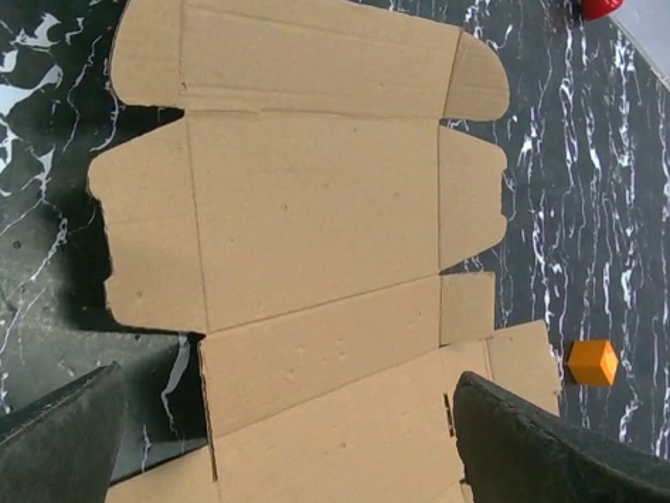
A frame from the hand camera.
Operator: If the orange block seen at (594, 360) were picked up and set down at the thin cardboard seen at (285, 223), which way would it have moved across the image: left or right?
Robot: Left.
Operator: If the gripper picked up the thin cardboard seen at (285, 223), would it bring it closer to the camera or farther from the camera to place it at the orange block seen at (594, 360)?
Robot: Farther.
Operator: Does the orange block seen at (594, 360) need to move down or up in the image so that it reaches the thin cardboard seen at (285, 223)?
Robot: Up.
